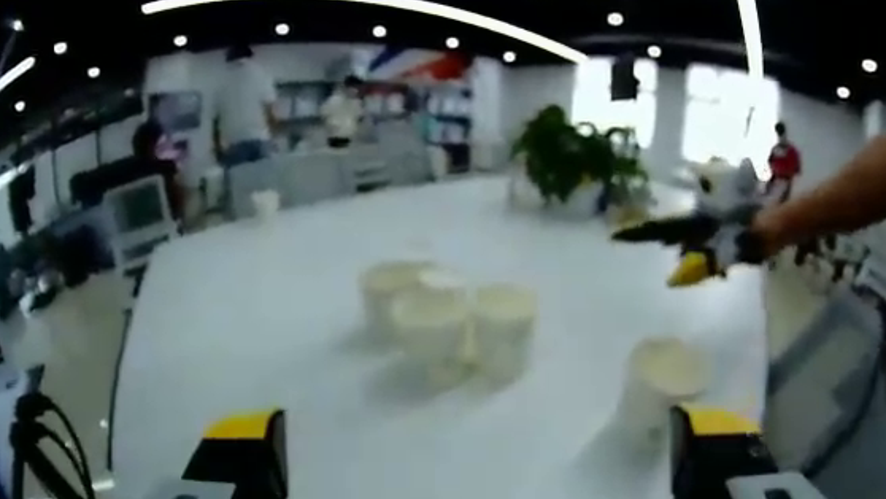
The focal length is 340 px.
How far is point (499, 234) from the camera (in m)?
0.764
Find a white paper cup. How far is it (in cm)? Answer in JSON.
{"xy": [504, 307], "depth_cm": 31.8}
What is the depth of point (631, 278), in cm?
56.2
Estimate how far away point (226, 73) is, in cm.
156.5
